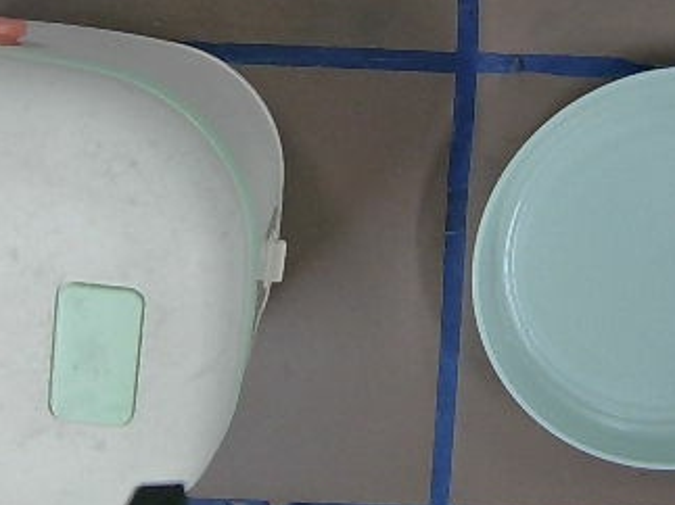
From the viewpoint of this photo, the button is 299 mm away.
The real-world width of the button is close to 27 mm.
